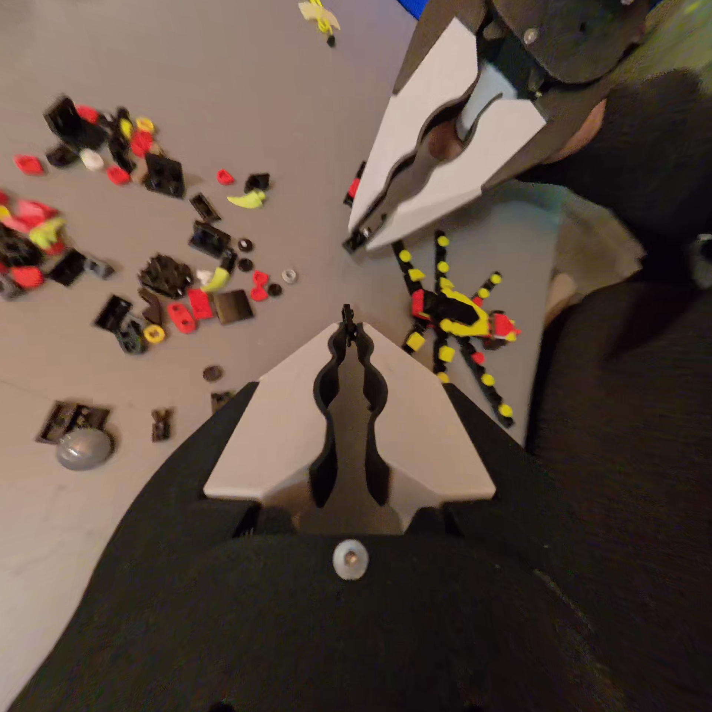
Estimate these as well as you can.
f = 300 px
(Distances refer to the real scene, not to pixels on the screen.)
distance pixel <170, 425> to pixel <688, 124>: 42 cm
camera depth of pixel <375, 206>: 16 cm
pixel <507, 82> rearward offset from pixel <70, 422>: 4 cm
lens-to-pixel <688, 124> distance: 23 cm
